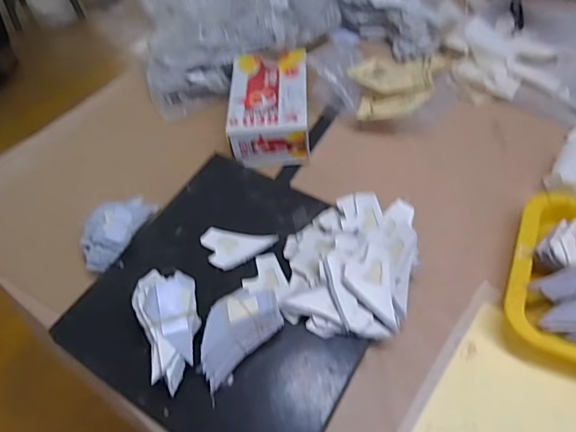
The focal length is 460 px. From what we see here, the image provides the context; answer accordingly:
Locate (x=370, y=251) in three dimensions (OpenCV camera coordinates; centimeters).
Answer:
(8.6, 3.7, 47.2)

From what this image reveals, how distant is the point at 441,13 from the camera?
2.638 ft

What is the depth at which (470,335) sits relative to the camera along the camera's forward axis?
0.482 meters

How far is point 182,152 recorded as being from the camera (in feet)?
2.140

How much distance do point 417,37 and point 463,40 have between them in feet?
0.226

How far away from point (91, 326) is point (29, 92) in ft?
5.668

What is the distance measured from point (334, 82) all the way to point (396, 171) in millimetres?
155

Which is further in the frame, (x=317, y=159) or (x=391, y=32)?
(x=391, y=32)

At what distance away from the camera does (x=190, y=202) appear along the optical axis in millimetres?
576

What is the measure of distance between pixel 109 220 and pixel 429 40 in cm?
55.8

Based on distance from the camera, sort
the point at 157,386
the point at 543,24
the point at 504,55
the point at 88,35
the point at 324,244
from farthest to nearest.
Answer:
1. the point at 88,35
2. the point at 543,24
3. the point at 504,55
4. the point at 324,244
5. the point at 157,386

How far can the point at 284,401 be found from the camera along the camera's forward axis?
1.444 ft

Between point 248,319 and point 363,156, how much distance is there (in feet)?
1.002

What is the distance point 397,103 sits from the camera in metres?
0.641

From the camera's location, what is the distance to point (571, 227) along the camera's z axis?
1.680 ft

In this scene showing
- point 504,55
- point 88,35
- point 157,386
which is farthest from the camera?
point 88,35

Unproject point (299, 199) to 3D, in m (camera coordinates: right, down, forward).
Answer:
(0.015, -0.021, 0.572)

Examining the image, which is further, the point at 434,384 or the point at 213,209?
the point at 213,209

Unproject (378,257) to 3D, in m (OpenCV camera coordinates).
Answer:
(0.093, 0.043, 0.471)

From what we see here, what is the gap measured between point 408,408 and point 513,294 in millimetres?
157

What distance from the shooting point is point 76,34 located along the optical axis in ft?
6.510

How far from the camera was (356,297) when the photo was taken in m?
0.463

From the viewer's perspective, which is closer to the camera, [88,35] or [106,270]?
[106,270]
